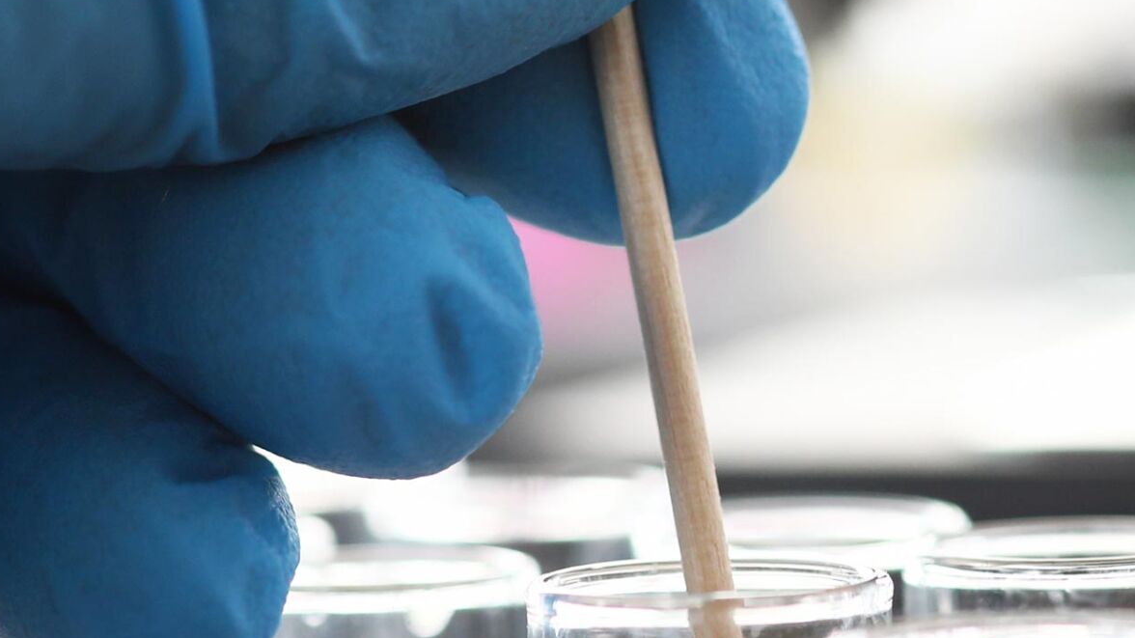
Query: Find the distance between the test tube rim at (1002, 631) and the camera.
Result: 12.0 centimetres from the camera.
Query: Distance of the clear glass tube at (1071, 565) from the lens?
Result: The clear glass tube at (1071, 565) sits about 13.5 centimetres away.
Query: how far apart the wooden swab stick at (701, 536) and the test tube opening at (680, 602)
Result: Approximately 0.4 centimetres.
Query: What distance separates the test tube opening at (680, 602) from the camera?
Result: Estimated at 12.2 centimetres.
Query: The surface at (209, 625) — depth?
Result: That's 13.4 centimetres.
